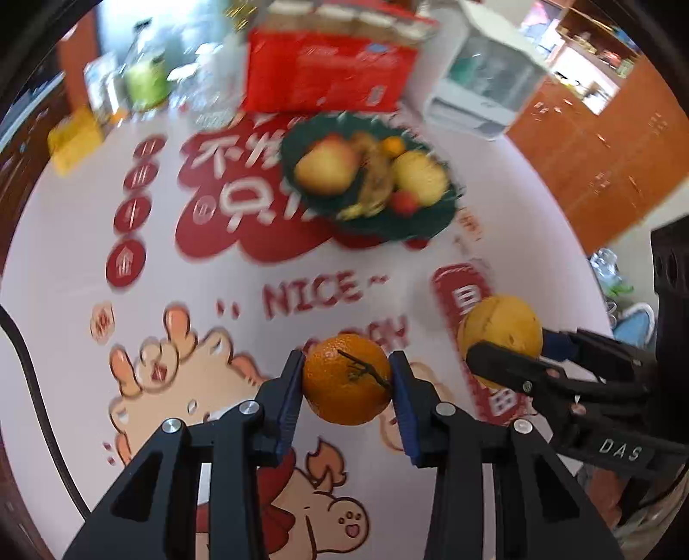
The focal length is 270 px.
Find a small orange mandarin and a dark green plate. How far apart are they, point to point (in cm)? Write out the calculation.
Small orange mandarin: at (346, 378), depth ≈ 9.6 cm
Dark green plate: at (426, 224), depth ≈ 29.3 cm
Offset across the image ≈ 14.8 cm
Depth offset = 29.3 − 9.6 = 19.7 cm
Straight-line distance = √(offset across the image² + depth offset²) = √(14.8² + 19.7²) = 24.6 cm
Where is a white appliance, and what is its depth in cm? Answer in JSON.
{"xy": [486, 90], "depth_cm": 35.0}
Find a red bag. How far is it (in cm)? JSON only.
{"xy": [327, 77], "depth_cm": 30.2}
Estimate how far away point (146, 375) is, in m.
0.178
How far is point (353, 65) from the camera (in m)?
0.291
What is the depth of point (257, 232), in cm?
25.8
